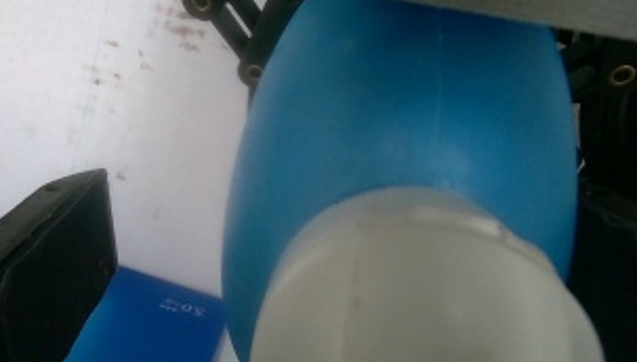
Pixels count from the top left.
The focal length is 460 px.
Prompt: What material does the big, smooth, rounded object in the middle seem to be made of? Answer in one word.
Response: Plastic

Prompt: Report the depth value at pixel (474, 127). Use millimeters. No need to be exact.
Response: 73 mm

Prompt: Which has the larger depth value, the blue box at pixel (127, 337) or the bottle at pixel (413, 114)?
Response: The blue box

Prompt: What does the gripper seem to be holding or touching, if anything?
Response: It seems to be holding a blue, bottle-like container with a whitish cap.

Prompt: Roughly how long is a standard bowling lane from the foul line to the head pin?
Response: About 18 metres (60 feet)

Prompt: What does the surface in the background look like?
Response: White with brownish marks

